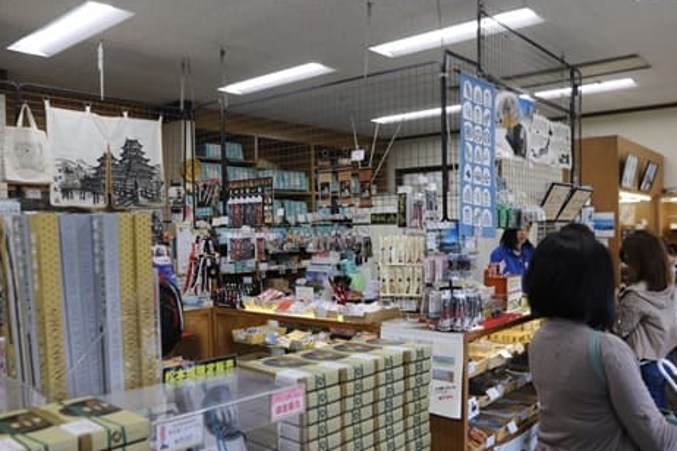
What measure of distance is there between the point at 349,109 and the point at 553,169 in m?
3.59

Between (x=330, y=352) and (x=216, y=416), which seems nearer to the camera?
(x=216, y=416)

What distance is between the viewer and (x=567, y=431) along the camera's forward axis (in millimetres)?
1514

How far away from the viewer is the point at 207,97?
301 inches

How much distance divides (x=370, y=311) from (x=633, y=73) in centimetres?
480

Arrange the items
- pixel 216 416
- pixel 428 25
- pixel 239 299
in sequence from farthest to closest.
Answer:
pixel 428 25, pixel 239 299, pixel 216 416

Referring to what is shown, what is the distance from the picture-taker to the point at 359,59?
19.5 feet

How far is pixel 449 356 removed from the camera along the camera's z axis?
2.86m

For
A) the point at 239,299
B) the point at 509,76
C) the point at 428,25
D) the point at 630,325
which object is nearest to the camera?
the point at 630,325

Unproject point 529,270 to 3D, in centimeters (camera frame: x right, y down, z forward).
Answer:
(55, 13, 161)

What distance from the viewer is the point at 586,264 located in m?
1.48

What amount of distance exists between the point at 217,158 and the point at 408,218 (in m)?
5.03

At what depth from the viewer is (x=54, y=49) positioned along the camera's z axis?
18.0ft

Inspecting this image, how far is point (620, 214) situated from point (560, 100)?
7.73ft

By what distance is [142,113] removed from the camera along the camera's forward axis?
26.9 feet

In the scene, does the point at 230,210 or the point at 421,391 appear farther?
the point at 230,210

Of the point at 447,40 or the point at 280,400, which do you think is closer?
the point at 280,400

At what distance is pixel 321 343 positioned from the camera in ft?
10.8

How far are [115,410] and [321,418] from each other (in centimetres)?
46

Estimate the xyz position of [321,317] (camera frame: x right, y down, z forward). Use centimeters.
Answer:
(-10, 56, 346)

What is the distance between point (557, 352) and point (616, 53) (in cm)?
502

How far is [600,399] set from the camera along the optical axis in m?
1.44

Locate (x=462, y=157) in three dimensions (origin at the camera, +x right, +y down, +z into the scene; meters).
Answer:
(0.71, -0.39, 3.23)
